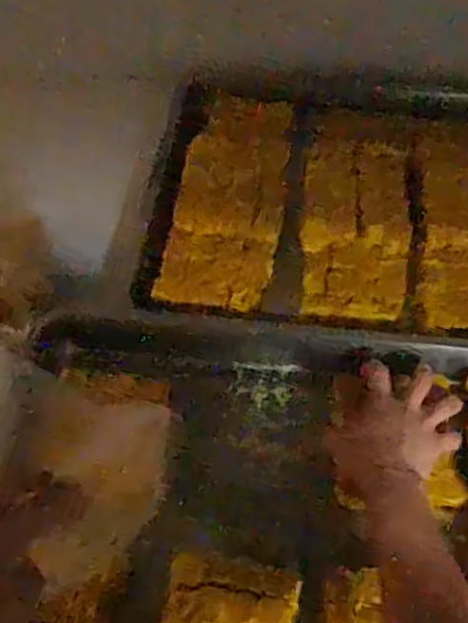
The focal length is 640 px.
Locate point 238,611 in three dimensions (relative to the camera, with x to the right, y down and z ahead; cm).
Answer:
(0.4, 25.2, 51.3)

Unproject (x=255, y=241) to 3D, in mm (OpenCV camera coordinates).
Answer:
(28, -76, 739)

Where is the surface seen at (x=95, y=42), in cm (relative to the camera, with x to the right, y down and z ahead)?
(-16.2, -32.2, 85.1)

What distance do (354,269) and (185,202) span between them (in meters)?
0.205

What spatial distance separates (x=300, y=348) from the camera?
2.223 feet

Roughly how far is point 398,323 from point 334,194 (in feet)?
0.569

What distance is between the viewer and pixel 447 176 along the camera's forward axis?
0.732 meters

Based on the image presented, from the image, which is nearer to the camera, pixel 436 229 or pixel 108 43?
pixel 436 229

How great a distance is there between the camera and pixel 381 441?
550mm

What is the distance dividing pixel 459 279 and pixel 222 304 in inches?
10.24

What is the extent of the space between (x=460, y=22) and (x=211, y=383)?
556 millimetres

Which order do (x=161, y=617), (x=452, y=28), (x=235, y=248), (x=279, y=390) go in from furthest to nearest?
(x=452, y=28), (x=235, y=248), (x=279, y=390), (x=161, y=617)

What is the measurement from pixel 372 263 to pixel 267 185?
0.156m

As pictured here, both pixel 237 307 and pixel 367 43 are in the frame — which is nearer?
pixel 237 307

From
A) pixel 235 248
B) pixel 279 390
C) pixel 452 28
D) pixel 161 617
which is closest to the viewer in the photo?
pixel 161 617

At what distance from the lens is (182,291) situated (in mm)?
713

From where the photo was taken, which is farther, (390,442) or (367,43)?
(367,43)

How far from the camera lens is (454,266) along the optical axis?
26.94 inches

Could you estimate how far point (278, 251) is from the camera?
0.730 meters

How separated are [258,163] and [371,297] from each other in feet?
0.709

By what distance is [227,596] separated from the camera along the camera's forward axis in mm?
522

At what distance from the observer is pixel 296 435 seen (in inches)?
24.89

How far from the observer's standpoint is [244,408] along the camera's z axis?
0.656 metres
